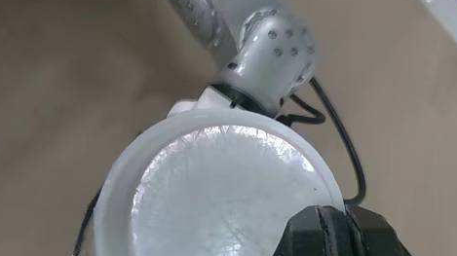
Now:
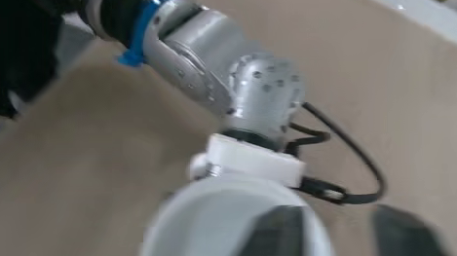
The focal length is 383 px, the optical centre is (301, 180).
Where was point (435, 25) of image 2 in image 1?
[455, 32]
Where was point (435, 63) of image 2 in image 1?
[443, 72]
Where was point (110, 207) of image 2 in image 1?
[72, 131]
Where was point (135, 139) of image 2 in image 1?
[119, 62]
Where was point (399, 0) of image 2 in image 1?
out of view
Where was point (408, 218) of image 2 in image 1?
on the gripper
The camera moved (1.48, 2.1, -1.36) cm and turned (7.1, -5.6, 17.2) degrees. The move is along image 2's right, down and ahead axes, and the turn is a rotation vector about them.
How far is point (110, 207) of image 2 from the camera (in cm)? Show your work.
In image 1: (72, 131)
Lens distortion: small
Corrected for the turn = (72, 131) rotated by (-7.1, 5.6, -17.2) degrees = (122, 240)
Disparity in y = 240 - 207 = 33 px
Pixels from centre = 240 - 180 = 60 px
Depth = (focal length * move down - pixels from centre * move ahead) / disparity = (383 * 2.1 - 60 * (-1.36)) / 33 = (804.3 - (-81.6)) / 33 = 885.9 / 33 = 26.8 cm
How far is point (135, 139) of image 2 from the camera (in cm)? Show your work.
In image 1: (119, 62)
Lens distortion: small
Corrected for the turn = (119, 62) rotated by (-7.1, 5.6, -17.2) degrees = (148, 165)
Disparity in y = 165 - 139 = 26 px
Pixels from centre = 165 - 180 = -15 px
Depth = (focal length * move down - pixels from centre * move ahead) / disparity = (383 * 2.1 - (-15) * (-1.36)) / 26 = (804.3 - 20.4) / 26 = 783.9 / 26 = 30.1 cm
